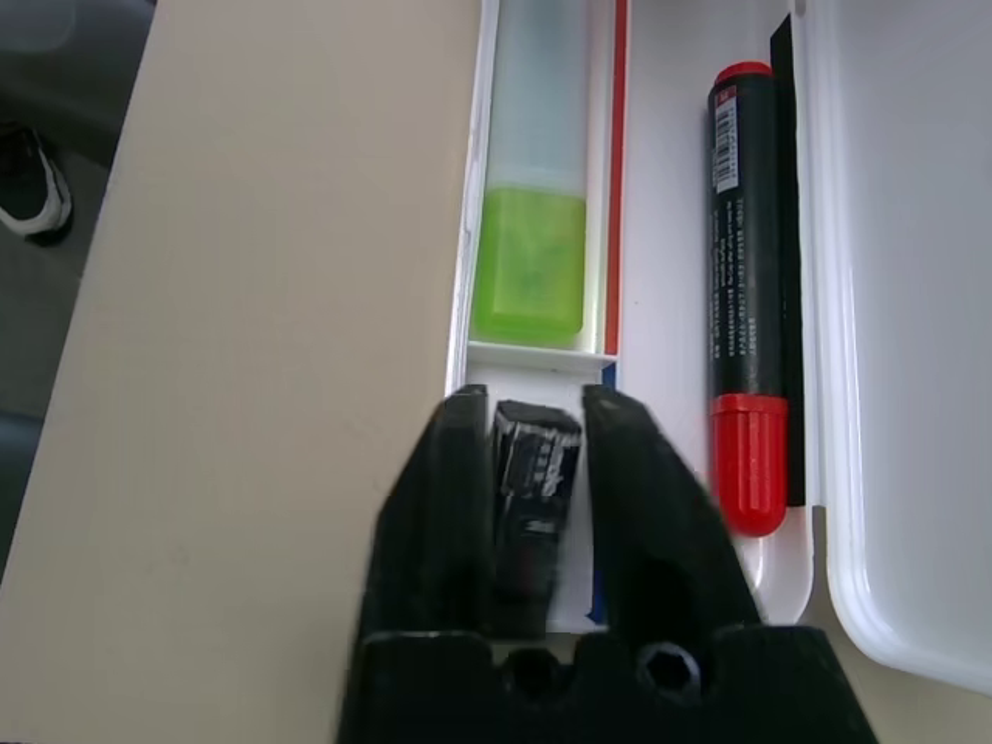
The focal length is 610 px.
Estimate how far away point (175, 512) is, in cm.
14.0
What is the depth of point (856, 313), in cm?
14.4
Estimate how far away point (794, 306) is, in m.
0.15
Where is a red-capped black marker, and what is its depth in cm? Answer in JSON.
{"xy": [749, 411], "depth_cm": 14.4}
